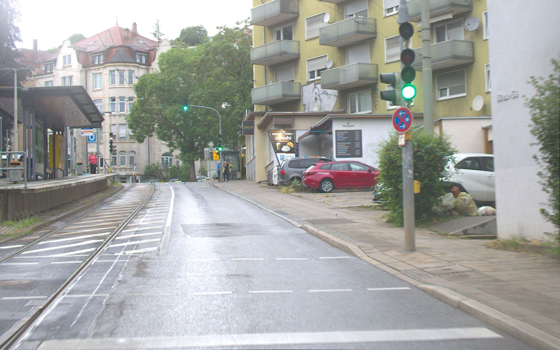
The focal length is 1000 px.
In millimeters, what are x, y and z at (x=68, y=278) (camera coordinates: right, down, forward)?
(-2747, 1390, 13115)

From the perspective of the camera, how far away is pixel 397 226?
21306 mm

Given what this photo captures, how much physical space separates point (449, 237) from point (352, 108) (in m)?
44.0

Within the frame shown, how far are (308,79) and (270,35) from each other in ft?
19.3

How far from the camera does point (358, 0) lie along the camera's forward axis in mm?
62272

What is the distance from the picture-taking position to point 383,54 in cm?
6008

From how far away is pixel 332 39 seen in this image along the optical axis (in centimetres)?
6181

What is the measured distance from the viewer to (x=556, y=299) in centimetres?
1000

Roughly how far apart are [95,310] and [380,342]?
328 centimetres

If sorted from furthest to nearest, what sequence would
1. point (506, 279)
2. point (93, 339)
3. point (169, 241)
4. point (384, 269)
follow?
1. point (169, 241)
2. point (384, 269)
3. point (506, 279)
4. point (93, 339)

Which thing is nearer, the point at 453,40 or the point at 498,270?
the point at 498,270

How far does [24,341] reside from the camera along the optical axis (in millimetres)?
8633

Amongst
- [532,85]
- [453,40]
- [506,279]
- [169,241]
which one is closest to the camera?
[506,279]

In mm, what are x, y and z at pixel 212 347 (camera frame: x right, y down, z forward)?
(-536, 1430, 8182)

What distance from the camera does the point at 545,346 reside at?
7859mm

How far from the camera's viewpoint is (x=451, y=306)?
10.2 meters

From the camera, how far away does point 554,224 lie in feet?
51.7

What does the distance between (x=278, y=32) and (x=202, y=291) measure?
5920 centimetres

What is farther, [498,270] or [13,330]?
[498,270]

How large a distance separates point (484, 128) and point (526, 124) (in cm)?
2636

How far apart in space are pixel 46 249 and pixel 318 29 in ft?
164

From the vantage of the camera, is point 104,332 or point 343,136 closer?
point 104,332

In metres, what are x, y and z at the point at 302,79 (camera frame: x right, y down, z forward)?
(1.58, -6.05, 66.23)
